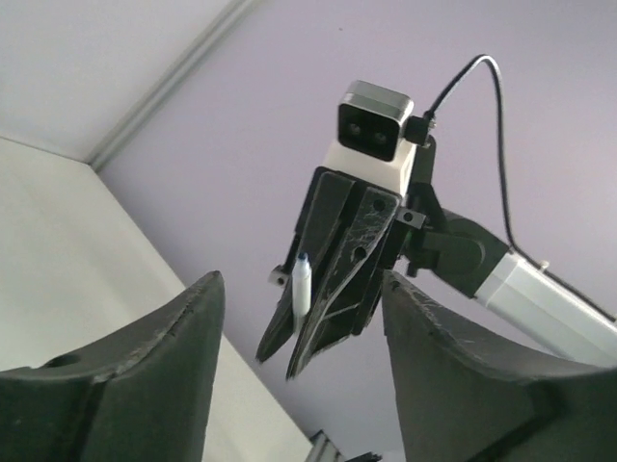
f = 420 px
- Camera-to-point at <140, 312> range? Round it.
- 24 in
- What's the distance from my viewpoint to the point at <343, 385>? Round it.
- 30 in
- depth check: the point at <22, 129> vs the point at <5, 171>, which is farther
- the point at <22, 129>
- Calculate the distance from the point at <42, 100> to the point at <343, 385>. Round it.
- 29 in
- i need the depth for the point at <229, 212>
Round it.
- 33 in
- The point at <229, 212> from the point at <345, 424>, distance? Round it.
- 18 in
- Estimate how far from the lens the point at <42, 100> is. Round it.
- 27 in
